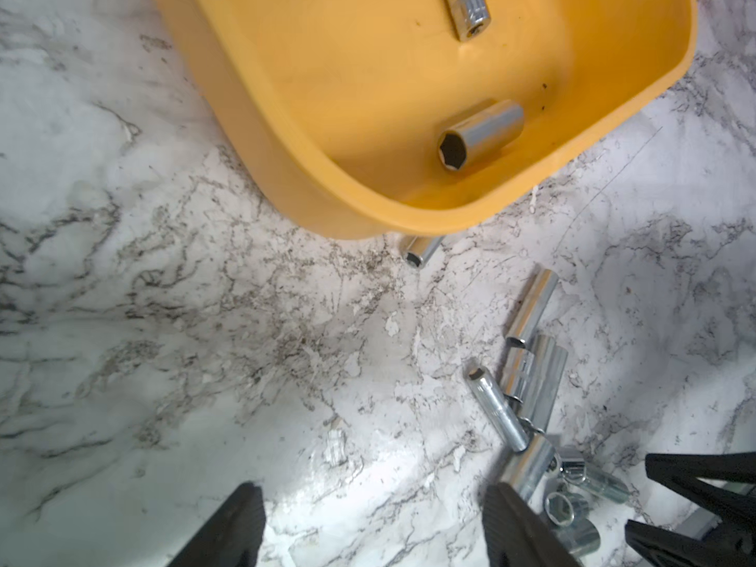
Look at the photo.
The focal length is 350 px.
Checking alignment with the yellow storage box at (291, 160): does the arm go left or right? left
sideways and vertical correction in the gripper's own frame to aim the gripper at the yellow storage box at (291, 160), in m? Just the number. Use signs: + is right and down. (-0.016, -0.079)
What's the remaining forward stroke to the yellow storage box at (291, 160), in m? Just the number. 0.019
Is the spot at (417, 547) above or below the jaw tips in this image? below
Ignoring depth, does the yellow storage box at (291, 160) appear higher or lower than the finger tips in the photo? higher
